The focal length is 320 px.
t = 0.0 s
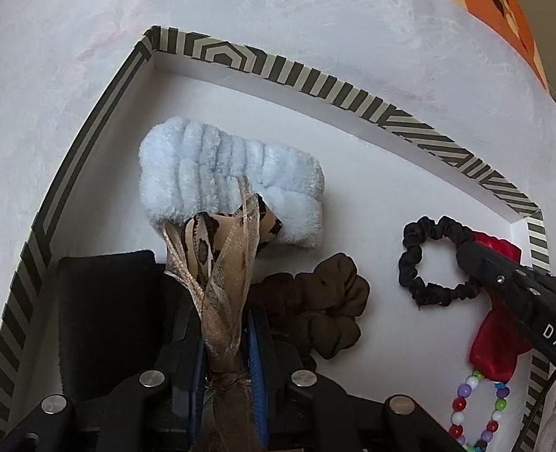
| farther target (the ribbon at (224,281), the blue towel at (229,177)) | the blue towel |
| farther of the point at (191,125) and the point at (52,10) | the point at (52,10) |
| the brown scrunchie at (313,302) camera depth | 13.3 cm |
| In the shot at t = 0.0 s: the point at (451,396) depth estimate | 16.6 cm |
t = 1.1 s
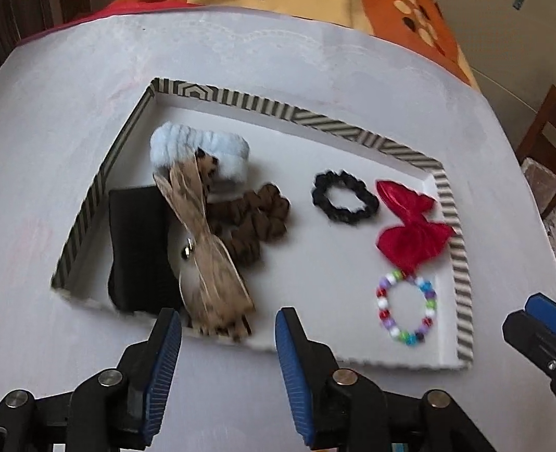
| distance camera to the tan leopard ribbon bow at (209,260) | 20.6 cm |
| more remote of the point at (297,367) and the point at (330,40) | the point at (330,40) |
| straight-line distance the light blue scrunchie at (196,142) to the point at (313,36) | 23.4 cm |
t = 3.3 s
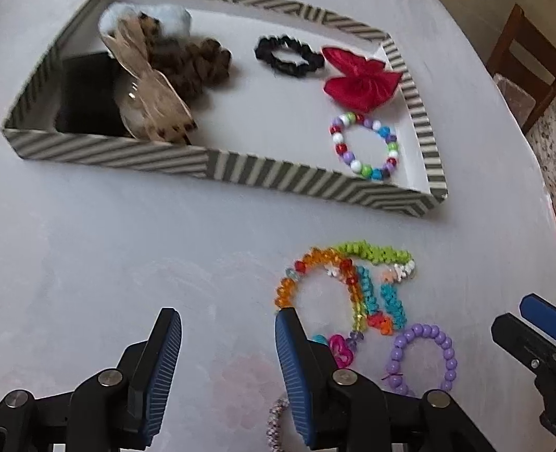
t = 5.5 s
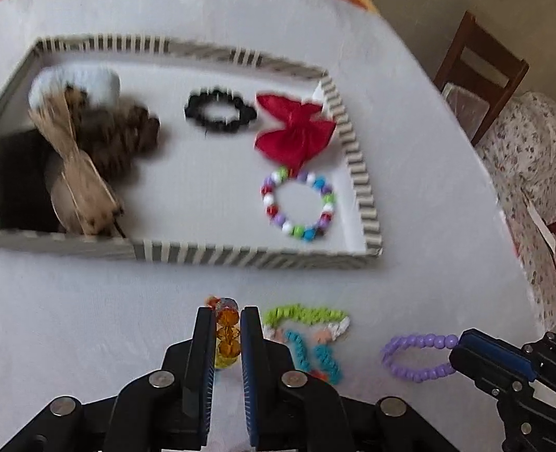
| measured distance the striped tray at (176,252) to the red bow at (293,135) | 15.7 cm |
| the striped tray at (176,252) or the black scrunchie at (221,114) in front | the striped tray |
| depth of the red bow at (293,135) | 28.7 cm |
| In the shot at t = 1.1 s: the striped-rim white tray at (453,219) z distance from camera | 30.0 cm |
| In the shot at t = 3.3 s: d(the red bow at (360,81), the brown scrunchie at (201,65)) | 14.7 cm |
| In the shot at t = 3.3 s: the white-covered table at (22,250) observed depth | 15.5 cm |
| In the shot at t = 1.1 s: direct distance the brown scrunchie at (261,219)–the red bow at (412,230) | 14.8 cm |
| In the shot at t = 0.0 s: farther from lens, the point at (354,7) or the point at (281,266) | the point at (354,7) |
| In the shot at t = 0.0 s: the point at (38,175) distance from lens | 13.0 cm |
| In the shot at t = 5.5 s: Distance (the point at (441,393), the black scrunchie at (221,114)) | 34.5 cm |
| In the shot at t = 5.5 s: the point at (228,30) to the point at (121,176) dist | 23.7 cm |
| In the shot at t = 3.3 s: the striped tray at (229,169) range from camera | 19.9 cm |
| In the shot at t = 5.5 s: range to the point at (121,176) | 22.9 cm |
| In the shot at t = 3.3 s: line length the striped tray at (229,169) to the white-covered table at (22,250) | 14.7 cm |
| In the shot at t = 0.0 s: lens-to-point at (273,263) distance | 15.5 cm |
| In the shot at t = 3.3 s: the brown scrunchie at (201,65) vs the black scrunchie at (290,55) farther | the black scrunchie |
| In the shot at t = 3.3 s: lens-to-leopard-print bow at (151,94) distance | 19.0 cm |
